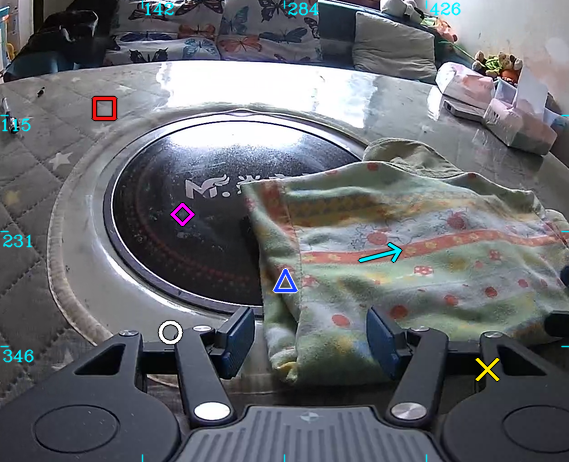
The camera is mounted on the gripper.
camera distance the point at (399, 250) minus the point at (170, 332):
4.7 cm
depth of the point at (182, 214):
22.9 cm
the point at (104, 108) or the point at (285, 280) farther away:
The point at (104, 108)
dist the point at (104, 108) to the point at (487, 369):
40.8 cm
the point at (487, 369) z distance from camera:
6.7 cm
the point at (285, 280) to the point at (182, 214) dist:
9.4 cm
